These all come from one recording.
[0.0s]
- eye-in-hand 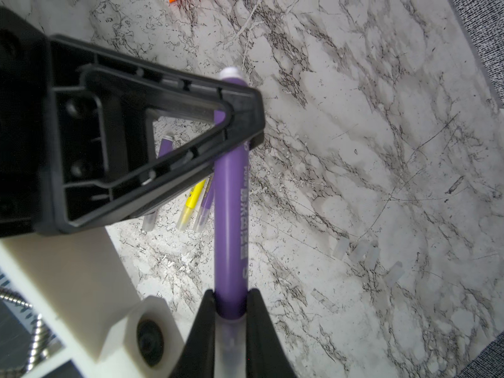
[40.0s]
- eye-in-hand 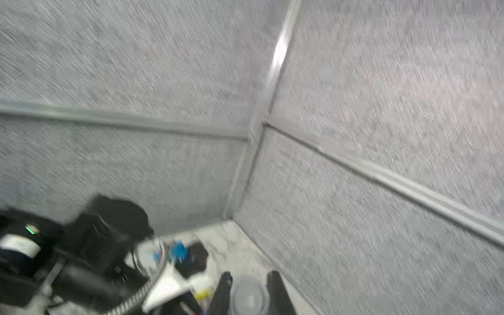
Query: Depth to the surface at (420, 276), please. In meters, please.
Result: 0.540 m.
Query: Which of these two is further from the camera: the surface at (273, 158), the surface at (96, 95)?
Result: The surface at (273, 158).
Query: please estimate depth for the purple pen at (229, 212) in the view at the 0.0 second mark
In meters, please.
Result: 0.086 m.
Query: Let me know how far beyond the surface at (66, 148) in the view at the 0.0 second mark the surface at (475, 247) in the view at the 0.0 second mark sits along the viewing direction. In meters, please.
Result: 0.370 m.
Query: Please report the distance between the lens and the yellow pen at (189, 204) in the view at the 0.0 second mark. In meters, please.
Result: 0.306 m.
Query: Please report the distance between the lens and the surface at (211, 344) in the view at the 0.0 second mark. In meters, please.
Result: 0.066 m.
